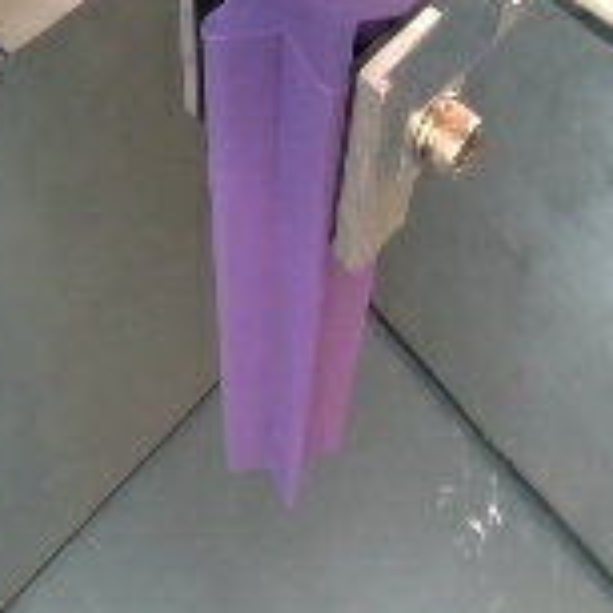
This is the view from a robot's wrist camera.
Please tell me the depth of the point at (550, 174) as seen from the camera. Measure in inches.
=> 16.8
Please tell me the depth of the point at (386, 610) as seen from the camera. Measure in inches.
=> 15.9
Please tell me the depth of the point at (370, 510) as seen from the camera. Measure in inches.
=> 16.9
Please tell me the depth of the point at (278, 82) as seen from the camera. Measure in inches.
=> 5.2
